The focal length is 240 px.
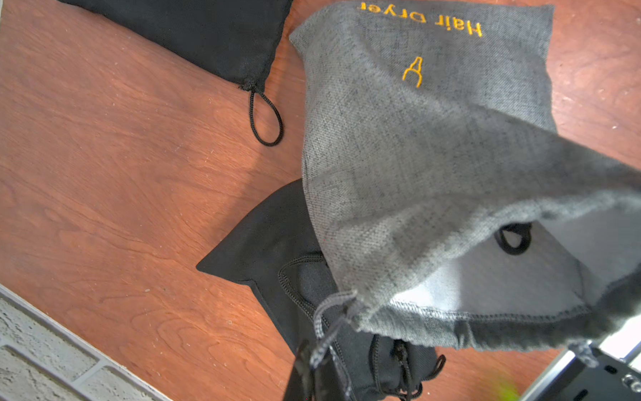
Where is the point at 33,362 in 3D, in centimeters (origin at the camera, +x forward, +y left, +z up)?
(32.6, 41.2, -21.6)

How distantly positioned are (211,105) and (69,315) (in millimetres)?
361

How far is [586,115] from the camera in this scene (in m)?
0.209

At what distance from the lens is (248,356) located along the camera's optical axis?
294mm

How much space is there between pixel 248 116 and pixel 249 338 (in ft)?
0.800

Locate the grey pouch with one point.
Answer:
[405, 155]

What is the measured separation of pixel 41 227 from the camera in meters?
0.318

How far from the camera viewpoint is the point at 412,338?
0.497 ft

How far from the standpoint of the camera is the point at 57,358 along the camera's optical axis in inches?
13.35

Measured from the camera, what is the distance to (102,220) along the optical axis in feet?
0.982

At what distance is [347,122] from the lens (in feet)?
0.513

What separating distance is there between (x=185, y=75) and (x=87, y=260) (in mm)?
267

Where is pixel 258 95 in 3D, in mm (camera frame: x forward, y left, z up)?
(247, 64, 99)

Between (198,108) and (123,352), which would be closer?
(198,108)

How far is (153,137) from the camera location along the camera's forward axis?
27.2 centimetres

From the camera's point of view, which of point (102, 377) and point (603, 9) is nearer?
point (603, 9)

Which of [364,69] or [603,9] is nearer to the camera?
[364,69]

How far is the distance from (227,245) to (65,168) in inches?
9.98
